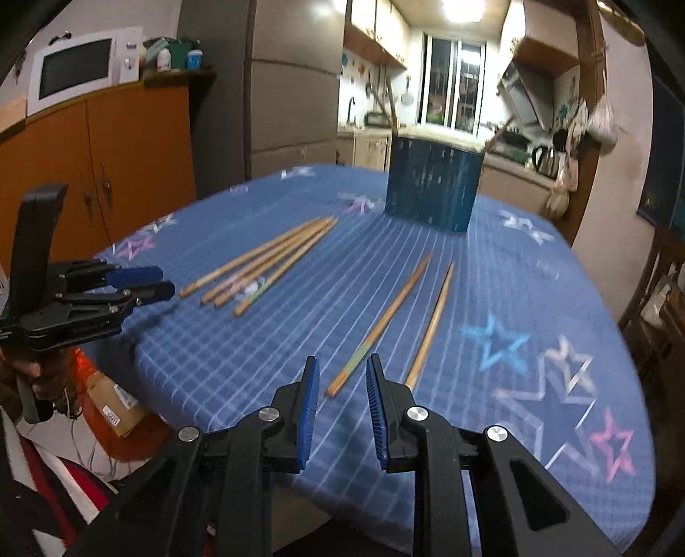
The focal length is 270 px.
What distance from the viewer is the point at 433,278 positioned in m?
0.293

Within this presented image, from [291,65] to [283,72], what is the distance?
0.051m

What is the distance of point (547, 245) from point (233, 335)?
571 mm

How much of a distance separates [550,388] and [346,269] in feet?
0.791

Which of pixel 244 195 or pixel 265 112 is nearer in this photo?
pixel 244 195

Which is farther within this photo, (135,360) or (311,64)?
(311,64)

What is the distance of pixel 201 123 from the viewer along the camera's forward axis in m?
0.876

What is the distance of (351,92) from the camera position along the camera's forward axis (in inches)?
92.01

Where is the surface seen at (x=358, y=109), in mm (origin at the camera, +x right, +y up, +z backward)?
(179, 1889, -2574)

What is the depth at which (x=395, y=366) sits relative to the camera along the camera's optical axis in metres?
0.188

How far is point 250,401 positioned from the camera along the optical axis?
6.08 inches

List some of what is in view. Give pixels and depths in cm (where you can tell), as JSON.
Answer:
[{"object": "holder", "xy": [433, 187], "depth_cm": 37.9}, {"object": "microwave", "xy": [77, 72]}, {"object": "orange cabinet", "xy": [102, 160]}]

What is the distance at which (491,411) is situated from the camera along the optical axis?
0.497 feet

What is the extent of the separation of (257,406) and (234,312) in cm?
10.0

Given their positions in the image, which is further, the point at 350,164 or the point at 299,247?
the point at 350,164

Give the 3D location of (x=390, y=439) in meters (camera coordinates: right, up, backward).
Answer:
(0.014, -0.047, -0.068)

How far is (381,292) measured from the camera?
0.263 m

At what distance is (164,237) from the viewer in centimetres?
35.9
